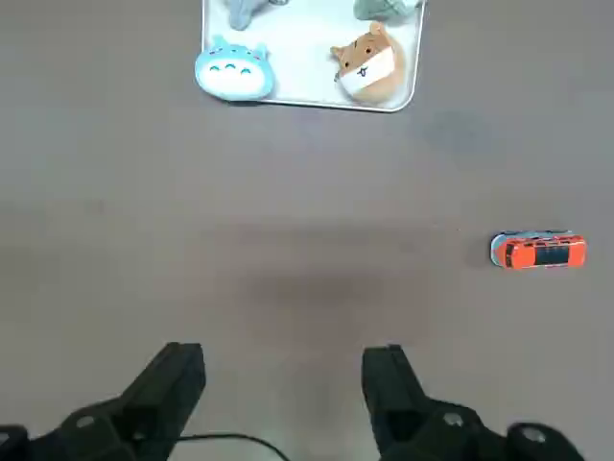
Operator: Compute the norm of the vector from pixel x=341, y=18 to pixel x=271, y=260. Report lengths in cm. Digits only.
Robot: 36.7
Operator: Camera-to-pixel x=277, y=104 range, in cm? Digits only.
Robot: 54.2
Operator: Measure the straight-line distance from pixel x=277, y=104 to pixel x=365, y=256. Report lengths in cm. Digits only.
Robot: 26.7
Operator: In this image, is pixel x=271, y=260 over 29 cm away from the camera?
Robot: Yes
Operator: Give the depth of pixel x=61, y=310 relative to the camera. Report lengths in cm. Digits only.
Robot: 60.5
